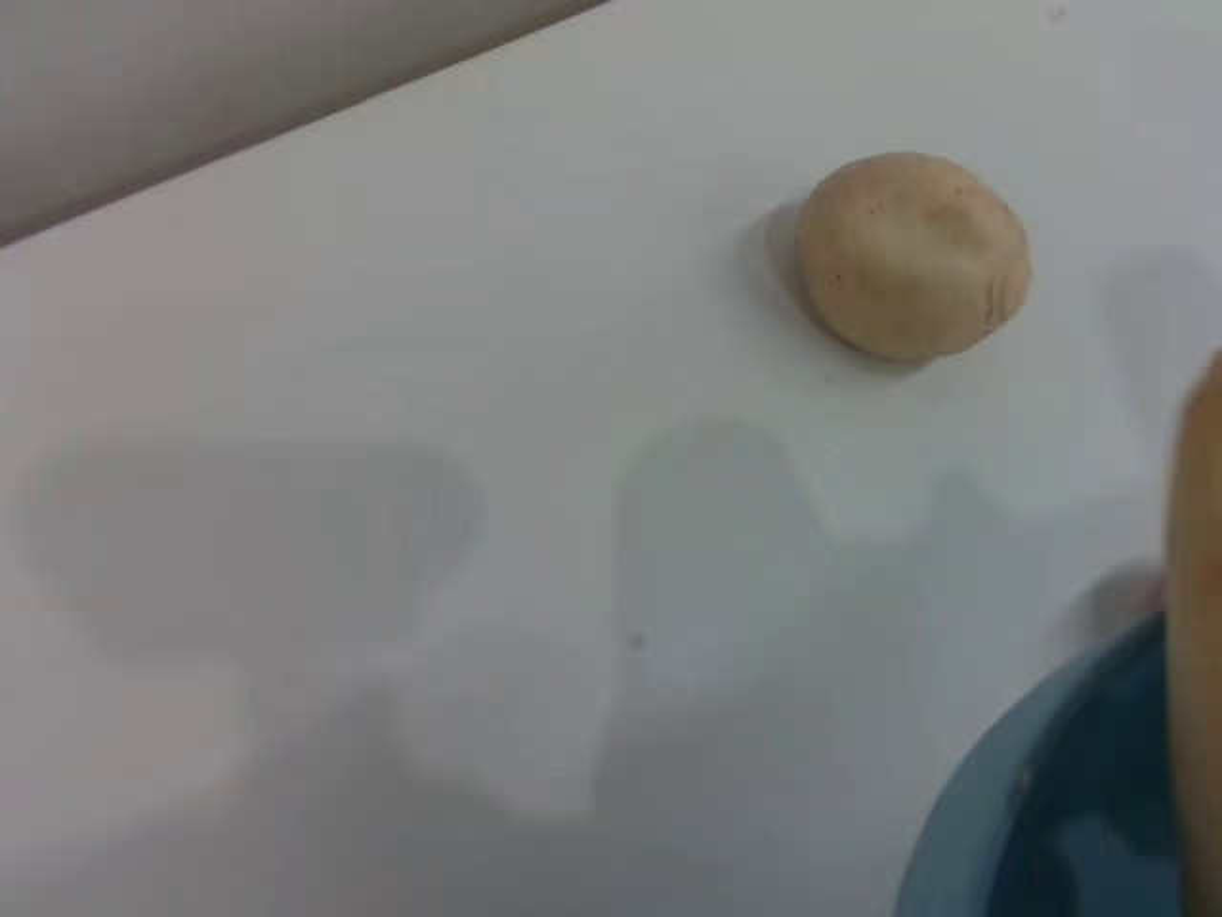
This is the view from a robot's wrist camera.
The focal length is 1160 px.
Q: Before I pick it up, is the small round beige bun near (913, 253) wider than 20 mm?
(A) Yes
(B) No
A: A
Q: How far into the scene is the small round beige bun near (913, 253), counting from the camera?
(A) 309 mm
(B) 613 mm
A: A
